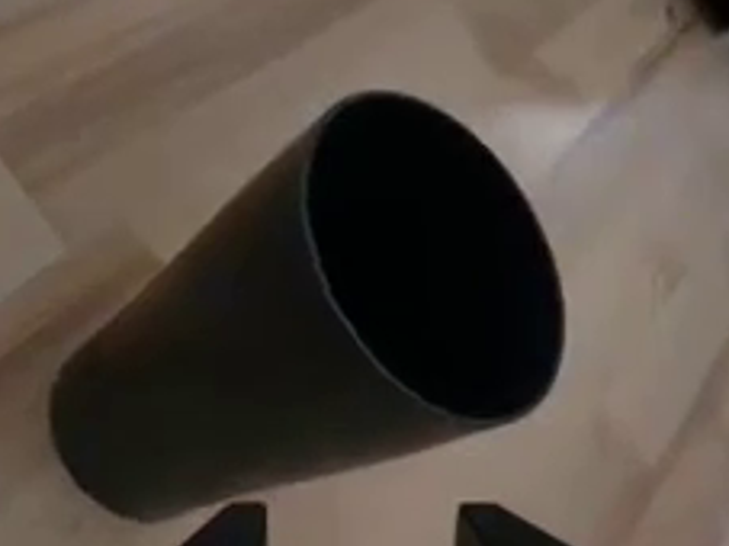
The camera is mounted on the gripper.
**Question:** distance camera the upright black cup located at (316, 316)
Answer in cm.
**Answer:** 20.0 cm, roughly.

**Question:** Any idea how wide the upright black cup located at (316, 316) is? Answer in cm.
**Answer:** roughly 6.6 cm

